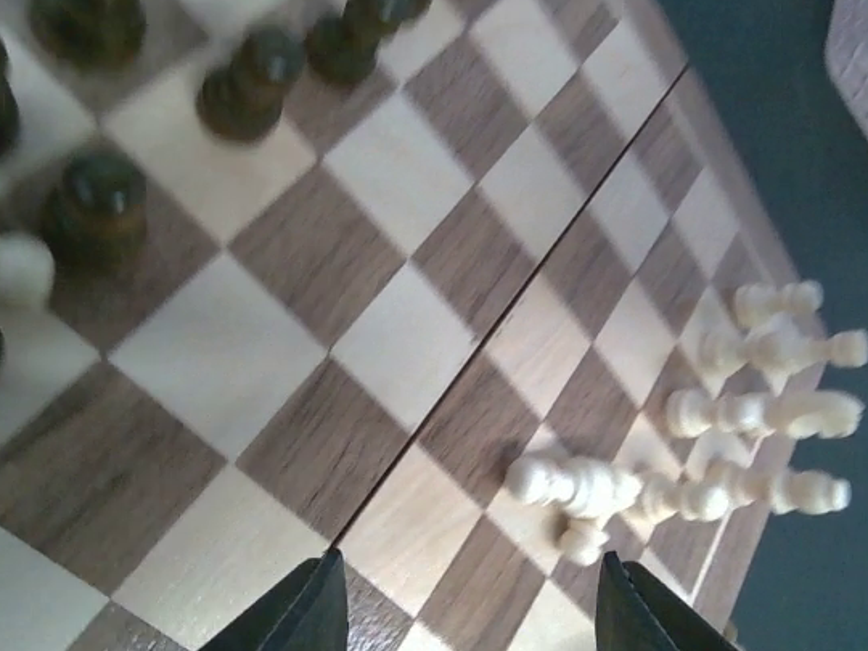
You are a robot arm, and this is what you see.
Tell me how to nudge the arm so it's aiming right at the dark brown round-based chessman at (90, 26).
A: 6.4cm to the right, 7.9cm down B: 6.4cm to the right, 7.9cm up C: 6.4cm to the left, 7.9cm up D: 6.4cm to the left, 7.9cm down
C
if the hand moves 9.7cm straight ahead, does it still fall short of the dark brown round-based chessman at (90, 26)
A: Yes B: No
B
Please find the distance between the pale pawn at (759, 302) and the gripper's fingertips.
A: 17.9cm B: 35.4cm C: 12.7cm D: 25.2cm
A
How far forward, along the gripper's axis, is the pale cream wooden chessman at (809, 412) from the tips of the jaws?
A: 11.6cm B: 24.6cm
A
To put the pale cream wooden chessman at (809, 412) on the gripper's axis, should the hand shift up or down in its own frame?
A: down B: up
A
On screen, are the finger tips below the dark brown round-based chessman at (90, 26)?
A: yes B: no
A
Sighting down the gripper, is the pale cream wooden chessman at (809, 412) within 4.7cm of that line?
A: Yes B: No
B
